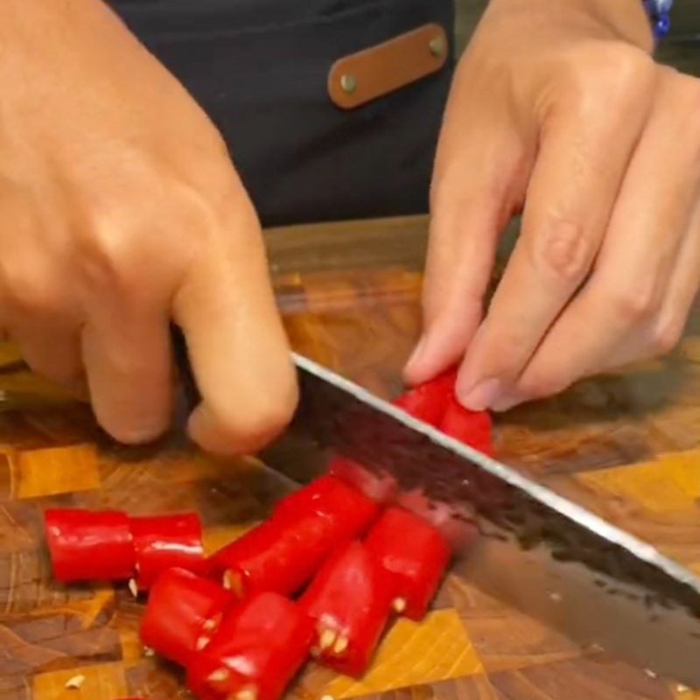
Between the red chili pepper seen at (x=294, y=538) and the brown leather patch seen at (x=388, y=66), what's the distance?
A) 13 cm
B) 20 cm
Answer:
B
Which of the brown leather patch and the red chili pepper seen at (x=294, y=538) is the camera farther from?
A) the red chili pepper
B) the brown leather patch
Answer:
B
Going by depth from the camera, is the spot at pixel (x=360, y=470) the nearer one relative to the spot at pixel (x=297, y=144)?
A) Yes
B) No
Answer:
A
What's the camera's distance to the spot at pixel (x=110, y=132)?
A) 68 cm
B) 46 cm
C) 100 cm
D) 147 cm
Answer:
B
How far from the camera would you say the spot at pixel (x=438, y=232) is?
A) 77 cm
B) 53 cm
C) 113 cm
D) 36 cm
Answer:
B
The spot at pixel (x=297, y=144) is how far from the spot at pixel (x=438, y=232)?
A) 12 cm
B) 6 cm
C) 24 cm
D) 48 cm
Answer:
A
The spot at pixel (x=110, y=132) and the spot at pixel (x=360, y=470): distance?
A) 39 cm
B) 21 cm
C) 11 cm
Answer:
C
